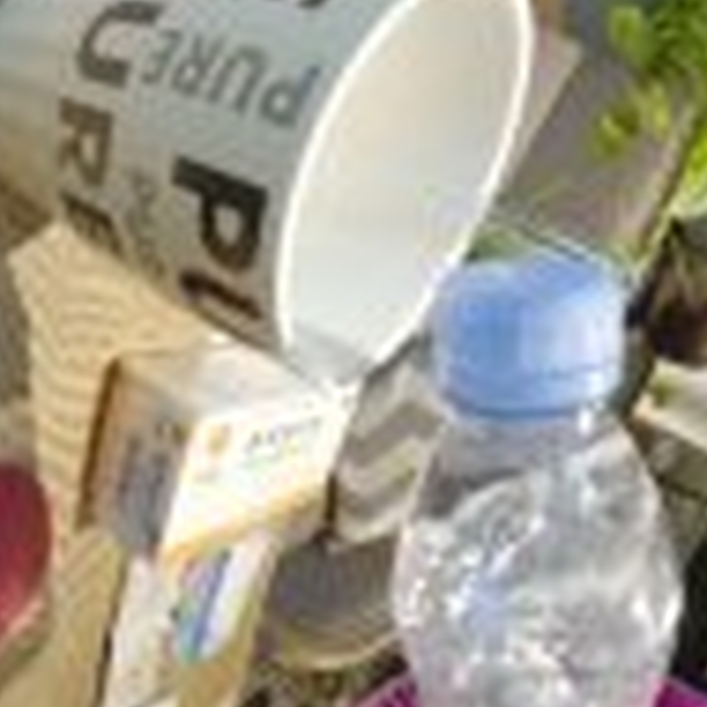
[request] Distance to the small orange-and-white carton at [197, 524] exceeds distance to the white mug at [286, 115] by how much? Report lengths in centimeters. Tell me briefly.
[reply] Estimated 18.6cm.
[request] How far would I have to move to get from the white mug at [286, 115] to the small orange-and-white carton at [197, 524] in a straight line? Report lengths in centimeters. Tell me briefly.
[reply] Close to 22.1cm.
[request] Compute the norm of the vector from the spot at [279, 383] to the spot at [55, 167]. Report lengths in centimeters. Answer in a sentence.
[reply] My estimate is 19.4cm.
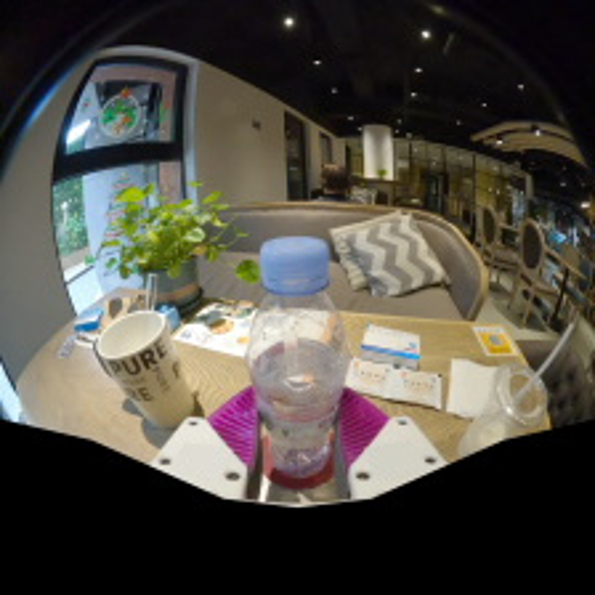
[request] Distance to the papers at [394, 383] exceeds distance to the white mug at [147, 359] by how much? Report lengths in centimeters. Tell me briefly.
[reply] Estimated 10.8cm.
[request] How far would I have to move to get from the papers at [394, 383] to the spot at [171, 253] in a straight line? Report lengths in centimeters. Tell me briefly.
[reply] Close to 44.7cm.
[request] Compute the norm of the vector from the counter at [431, 423] to the spot at [407, 296]. Report lengths in centimeters. Answer in a sentence.
[reply] My estimate is 80.8cm.
